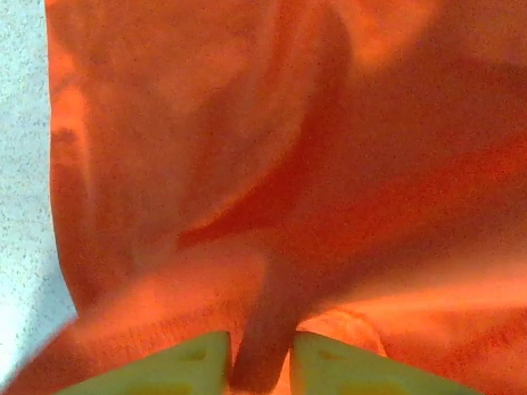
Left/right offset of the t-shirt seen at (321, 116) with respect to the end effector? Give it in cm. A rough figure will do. 3 to the right
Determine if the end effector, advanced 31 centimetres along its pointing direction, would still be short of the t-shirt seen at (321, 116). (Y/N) N
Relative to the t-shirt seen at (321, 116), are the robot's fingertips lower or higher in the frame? lower
